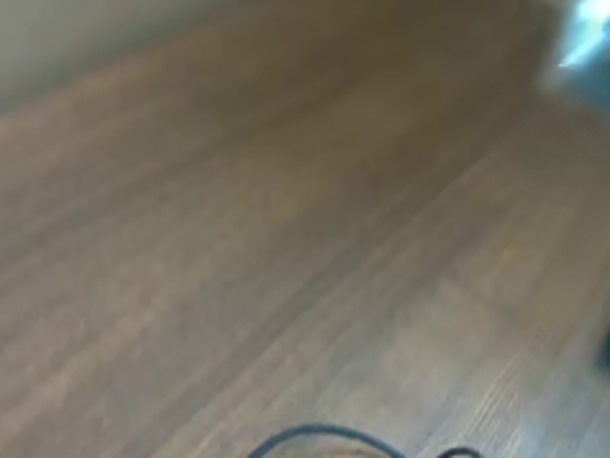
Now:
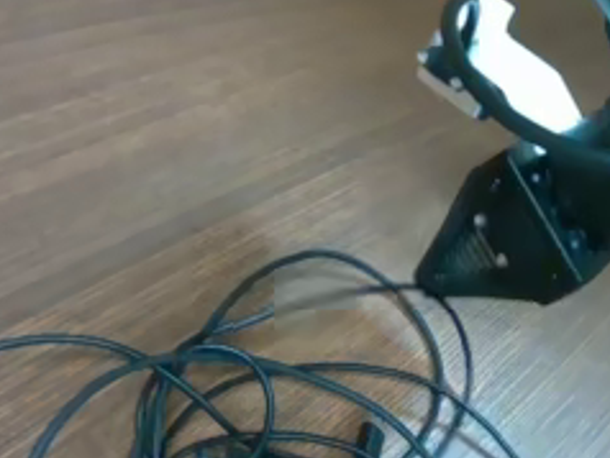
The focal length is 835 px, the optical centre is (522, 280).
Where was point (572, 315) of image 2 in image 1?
[572, 401]
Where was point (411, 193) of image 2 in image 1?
[370, 330]
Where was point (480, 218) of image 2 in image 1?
moved
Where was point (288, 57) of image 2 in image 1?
[205, 235]
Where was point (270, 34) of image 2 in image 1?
[180, 218]
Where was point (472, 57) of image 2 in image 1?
moved
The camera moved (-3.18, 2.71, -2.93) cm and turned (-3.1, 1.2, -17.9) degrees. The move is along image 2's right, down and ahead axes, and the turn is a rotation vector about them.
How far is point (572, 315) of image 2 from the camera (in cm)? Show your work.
In image 1: (572, 401)
Lens distortion: small
With the camera's turn undone = (572, 401) rotated by (3.1, -1.2, 17.9) degrees = (522, 363)
Disparity in x = 522 - 572 = -50 px
Pixels from centre = 522 - 522 = 0 px
Depth = (focal length * move right - pixels from centre * move ahead) / disparity = (835 * (-3.18) - 0 * (-2.93)) / (-50) = (-2655.3 - 0) / (-50) = -2655.3 / (-50) = 53.1 cm
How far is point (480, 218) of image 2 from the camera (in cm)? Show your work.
In image 1: it moved, so can't triangulate
Depth by eye: about 37.0 cm
